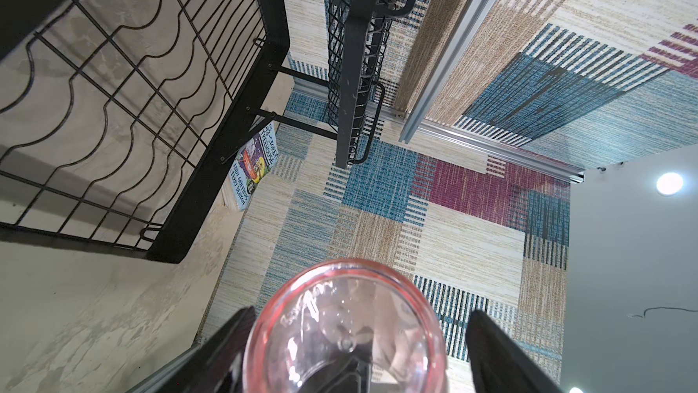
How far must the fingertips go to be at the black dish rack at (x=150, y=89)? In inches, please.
14.2 inches
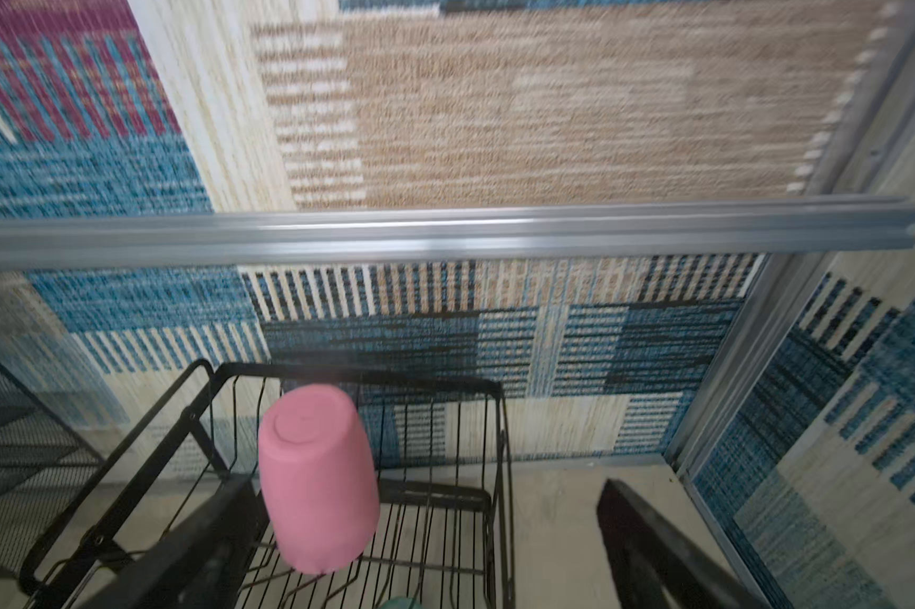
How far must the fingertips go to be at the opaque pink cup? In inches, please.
5.7 inches
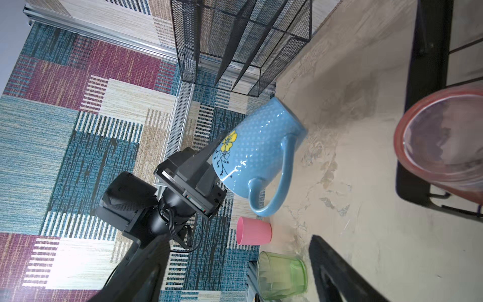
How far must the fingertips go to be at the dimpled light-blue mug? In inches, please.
3.1 inches
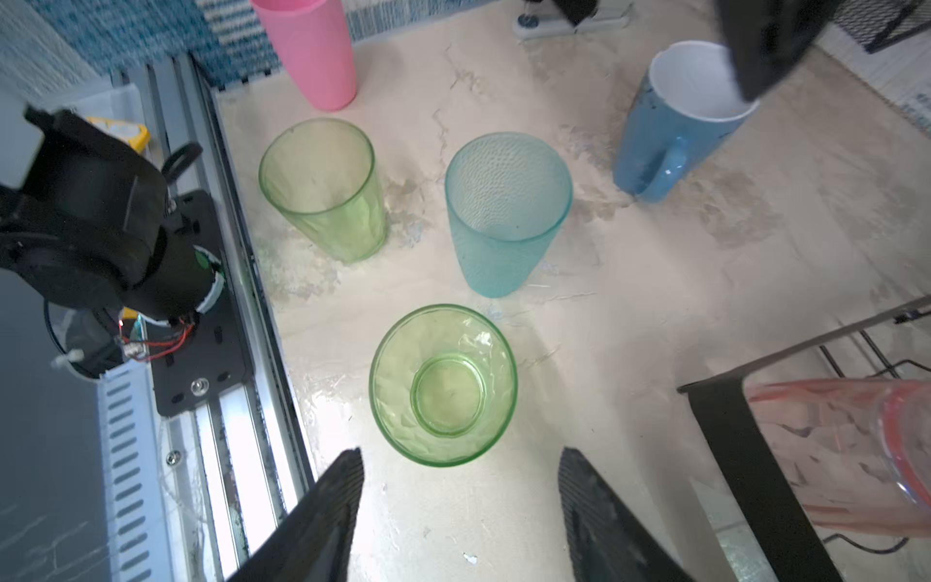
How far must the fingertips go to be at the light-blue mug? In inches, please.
11.1 inches
